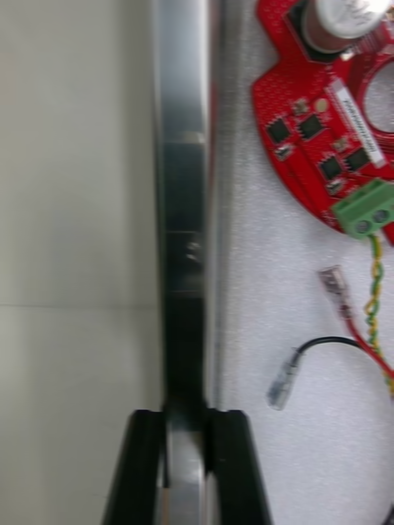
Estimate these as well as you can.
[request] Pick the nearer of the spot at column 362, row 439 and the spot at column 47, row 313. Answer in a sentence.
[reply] The spot at column 47, row 313 is closer.
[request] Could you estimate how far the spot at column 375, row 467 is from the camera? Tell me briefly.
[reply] Roughly 14cm from the viewpoint.
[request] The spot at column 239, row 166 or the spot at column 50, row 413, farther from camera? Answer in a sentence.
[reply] The spot at column 50, row 413 sits farther back.
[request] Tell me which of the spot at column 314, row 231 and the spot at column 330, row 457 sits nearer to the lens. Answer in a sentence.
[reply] The spot at column 314, row 231 is nearer.
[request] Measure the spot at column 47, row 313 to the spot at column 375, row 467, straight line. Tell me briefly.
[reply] About 16cm apart.
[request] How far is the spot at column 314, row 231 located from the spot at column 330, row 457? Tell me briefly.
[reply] Around 10cm.
